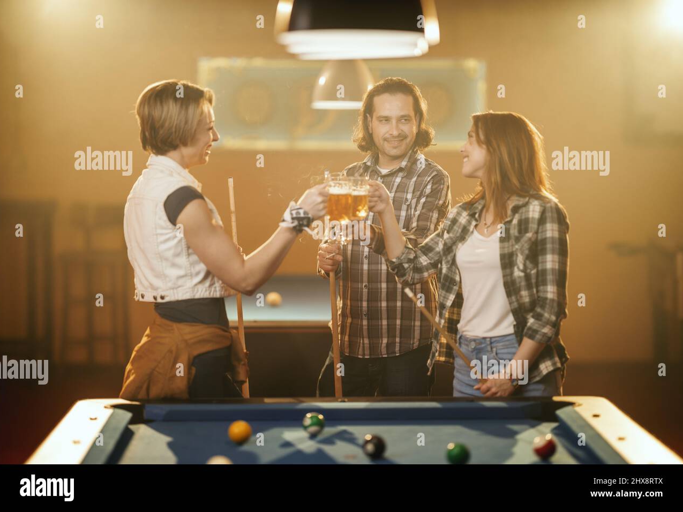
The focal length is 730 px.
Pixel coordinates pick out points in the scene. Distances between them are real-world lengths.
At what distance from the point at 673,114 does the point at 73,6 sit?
456 centimetres

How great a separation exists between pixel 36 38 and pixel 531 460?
4.96m

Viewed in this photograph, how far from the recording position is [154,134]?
2289 mm

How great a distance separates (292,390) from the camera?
3666 mm

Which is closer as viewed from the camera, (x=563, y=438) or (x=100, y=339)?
(x=563, y=438)

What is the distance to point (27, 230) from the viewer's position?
536 cm

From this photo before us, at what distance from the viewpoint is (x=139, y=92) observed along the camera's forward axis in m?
5.56

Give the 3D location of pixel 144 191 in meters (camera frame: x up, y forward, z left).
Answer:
(0.20, 2.24, 0.61)

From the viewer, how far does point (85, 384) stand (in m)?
5.04

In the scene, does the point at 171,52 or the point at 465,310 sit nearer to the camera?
the point at 465,310

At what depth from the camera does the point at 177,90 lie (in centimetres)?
230

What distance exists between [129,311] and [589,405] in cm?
412

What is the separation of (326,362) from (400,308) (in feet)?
1.38

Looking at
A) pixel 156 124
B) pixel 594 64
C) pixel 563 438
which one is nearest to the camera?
pixel 563 438

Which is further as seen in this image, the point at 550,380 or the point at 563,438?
the point at 550,380

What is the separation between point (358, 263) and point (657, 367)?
326 cm

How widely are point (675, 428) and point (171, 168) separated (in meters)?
3.63

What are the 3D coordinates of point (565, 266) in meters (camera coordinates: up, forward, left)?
(-0.04, 2.36, -0.73)

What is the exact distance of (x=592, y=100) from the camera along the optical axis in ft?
18.0

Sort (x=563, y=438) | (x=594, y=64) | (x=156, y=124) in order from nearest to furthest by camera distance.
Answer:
1. (x=563, y=438)
2. (x=156, y=124)
3. (x=594, y=64)

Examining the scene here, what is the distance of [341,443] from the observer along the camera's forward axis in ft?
6.12

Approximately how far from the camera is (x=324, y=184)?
2.45 metres

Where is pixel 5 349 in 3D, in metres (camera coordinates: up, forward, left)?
(-0.67, 5.22, 2.42)
